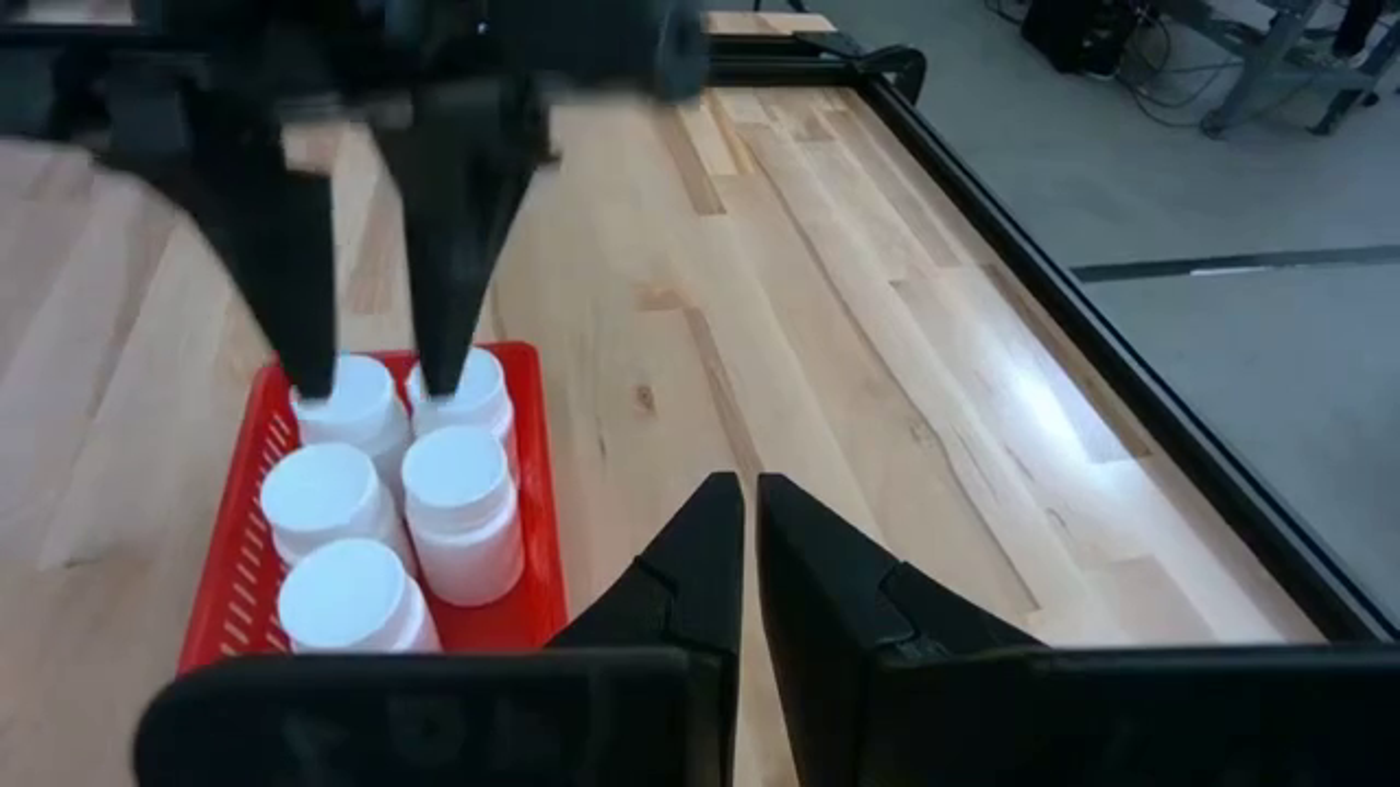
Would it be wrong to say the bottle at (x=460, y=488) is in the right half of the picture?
yes
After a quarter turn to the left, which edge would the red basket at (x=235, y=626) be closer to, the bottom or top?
bottom
